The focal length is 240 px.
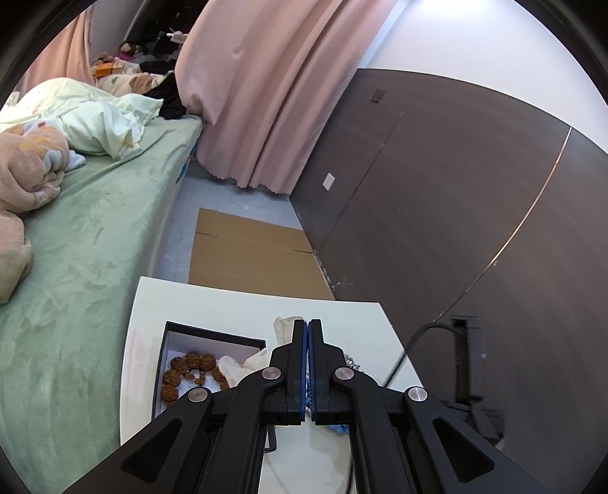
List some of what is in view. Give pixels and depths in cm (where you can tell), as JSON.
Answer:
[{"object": "green sheet", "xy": [93, 236]}, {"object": "dark wood wall panel", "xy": [456, 171], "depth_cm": 68.2}, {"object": "pink curtain", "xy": [265, 94], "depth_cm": 125.2}]

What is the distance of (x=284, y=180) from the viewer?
1686 mm

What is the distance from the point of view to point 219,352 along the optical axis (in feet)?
0.75

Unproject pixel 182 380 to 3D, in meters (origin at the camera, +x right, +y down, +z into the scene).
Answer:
(-0.128, 0.137, 0.193)

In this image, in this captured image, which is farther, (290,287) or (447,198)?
(290,287)

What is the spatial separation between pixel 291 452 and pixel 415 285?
720 mm

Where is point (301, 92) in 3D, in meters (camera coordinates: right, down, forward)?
(-0.016, -0.992, 1.278)

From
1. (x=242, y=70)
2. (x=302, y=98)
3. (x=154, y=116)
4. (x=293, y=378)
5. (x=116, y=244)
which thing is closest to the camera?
(x=293, y=378)

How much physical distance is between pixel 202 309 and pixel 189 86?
4.197 ft

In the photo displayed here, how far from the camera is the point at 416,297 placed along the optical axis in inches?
29.70

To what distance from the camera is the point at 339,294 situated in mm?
1129

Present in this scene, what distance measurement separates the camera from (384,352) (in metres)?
0.37

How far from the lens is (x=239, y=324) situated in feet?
0.98

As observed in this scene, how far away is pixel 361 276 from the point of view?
1026 mm

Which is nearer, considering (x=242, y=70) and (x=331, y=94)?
(x=242, y=70)

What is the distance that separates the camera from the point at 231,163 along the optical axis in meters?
1.52

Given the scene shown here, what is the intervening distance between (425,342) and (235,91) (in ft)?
5.35

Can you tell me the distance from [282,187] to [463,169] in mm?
1310
